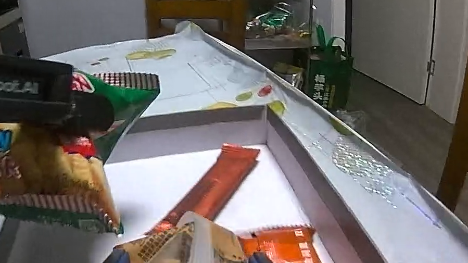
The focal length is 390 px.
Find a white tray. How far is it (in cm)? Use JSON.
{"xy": [313, 173], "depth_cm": 23.5}
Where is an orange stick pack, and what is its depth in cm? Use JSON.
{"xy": [214, 183], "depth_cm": 26.8}
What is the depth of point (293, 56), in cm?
153.5
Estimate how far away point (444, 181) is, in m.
0.607
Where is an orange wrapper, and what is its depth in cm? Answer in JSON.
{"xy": [287, 253], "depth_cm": 18.9}
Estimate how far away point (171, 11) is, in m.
1.404
